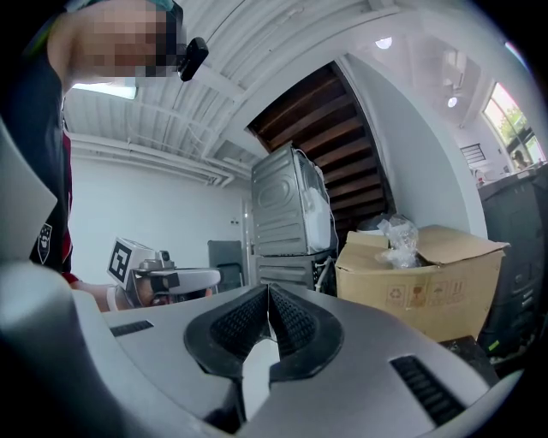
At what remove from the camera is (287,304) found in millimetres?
77

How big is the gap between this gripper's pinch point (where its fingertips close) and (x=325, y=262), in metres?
0.79

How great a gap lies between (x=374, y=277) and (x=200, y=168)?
2309 mm

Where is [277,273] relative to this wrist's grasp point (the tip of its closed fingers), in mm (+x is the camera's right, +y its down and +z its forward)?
(33, 332, 754)

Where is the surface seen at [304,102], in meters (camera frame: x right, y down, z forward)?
(0.329, -1.261, 1.104)

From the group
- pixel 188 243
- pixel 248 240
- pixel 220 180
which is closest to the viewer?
pixel 188 243

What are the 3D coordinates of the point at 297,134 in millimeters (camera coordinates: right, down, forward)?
(288, -1028, 1416)

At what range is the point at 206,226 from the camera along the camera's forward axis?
6.927 ft

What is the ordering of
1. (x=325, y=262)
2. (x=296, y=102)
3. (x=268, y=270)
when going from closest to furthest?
(x=325, y=262) → (x=268, y=270) → (x=296, y=102)

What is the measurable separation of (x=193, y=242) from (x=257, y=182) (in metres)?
1.56

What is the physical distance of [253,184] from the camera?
1130 millimetres

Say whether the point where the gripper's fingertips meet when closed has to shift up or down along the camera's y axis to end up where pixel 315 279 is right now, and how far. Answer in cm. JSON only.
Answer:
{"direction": "down", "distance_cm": 30.6}

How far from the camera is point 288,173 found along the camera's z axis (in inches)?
34.91

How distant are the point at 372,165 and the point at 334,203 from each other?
2.808ft

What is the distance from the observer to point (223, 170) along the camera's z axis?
2.06 m

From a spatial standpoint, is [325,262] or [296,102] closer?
[325,262]

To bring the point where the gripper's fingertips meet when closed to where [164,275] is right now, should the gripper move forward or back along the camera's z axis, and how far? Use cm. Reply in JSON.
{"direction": "forward", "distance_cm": 2.9}

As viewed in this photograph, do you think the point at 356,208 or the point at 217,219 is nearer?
the point at 356,208

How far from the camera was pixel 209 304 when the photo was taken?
0.217ft

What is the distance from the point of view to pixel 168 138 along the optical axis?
4.724 ft

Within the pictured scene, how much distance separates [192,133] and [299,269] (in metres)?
2.18

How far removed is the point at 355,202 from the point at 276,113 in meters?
1.70

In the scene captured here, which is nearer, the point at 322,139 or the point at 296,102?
the point at 296,102

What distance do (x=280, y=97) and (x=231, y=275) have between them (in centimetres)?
271.5

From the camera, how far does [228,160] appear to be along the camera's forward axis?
1817mm

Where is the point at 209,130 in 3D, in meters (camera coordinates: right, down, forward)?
(-0.805, -1.094, 1.328)

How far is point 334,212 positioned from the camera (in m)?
2.20
